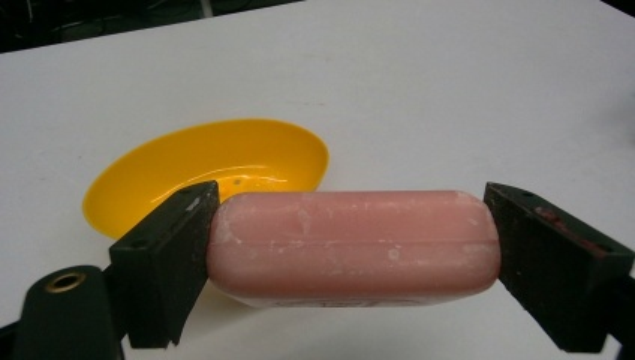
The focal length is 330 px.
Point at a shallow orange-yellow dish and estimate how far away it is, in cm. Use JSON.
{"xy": [256, 153], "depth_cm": 21.0}
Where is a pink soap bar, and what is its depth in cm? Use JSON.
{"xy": [387, 248], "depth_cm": 7.8}
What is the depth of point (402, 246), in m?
0.078
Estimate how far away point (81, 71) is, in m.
0.306
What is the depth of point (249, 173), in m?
0.213
